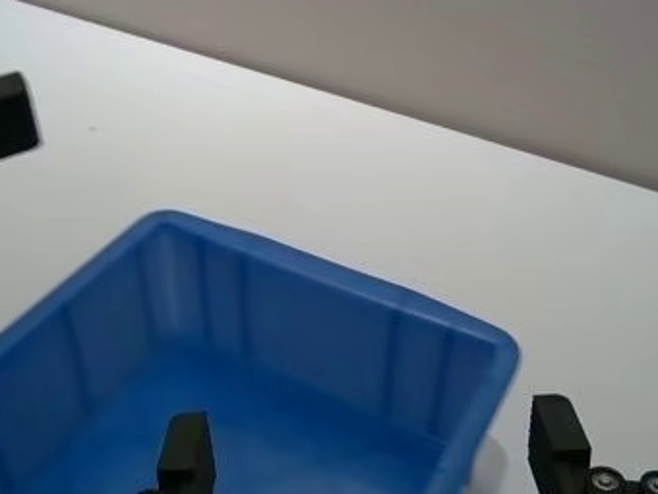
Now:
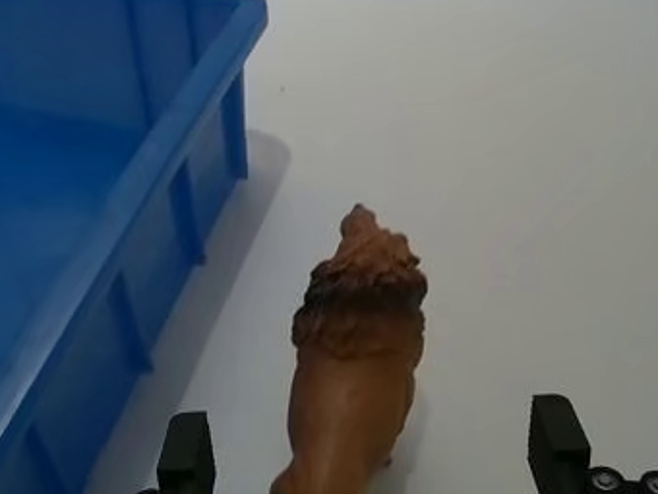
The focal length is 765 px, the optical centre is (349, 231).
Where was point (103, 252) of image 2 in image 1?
out of view
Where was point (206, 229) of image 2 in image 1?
out of view
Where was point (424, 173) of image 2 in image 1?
out of view
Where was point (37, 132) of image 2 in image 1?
[288, 400]
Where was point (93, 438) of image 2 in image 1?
out of view
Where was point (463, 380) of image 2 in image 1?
out of view
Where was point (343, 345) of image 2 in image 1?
out of view
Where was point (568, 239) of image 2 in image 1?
out of view
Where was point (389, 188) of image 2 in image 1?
out of view
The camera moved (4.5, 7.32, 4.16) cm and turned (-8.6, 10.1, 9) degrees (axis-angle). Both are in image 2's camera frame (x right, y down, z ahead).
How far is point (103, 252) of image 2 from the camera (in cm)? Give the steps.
In image 1: out of view, so can't triangulate
Depth ≈ 18.3 cm
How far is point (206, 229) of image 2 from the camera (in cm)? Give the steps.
In image 1: out of view, so can't triangulate
Depth ≈ 27.5 cm
